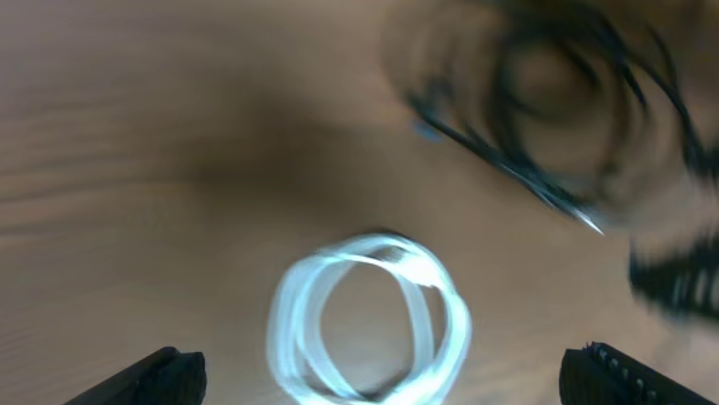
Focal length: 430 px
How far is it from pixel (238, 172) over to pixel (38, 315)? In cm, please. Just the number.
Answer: 12.7
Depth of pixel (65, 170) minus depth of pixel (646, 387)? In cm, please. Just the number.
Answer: 18.2
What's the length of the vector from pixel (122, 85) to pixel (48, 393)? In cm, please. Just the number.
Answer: 17.4
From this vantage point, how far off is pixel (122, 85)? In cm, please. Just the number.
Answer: 26.7
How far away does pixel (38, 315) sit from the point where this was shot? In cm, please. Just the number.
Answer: 23.1
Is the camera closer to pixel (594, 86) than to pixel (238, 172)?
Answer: no
